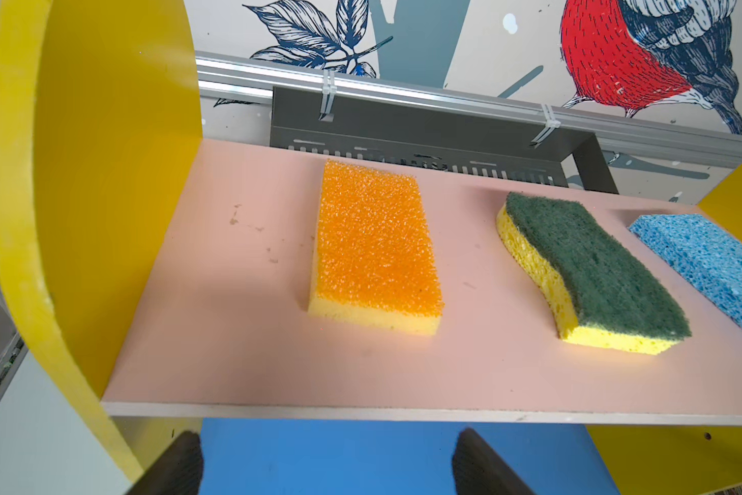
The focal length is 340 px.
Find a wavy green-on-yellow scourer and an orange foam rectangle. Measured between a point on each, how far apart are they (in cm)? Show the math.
Wavy green-on-yellow scourer: pixel (595, 272), depth ≈ 20.8 cm
Orange foam rectangle: pixel (375, 245), depth ≈ 19.5 cm
Difference in the image plane ≈ 13.7 cm
Depth difference = 20.8 - 19.5 = 1.3 cm
Total distance = sqrt(difference in the image plane^2 + depth difference^2) = sqrt(13.7^2 + 1.3^2) = 13.8 cm
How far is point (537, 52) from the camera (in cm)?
42.7
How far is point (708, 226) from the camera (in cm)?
29.3
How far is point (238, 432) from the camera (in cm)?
38.2
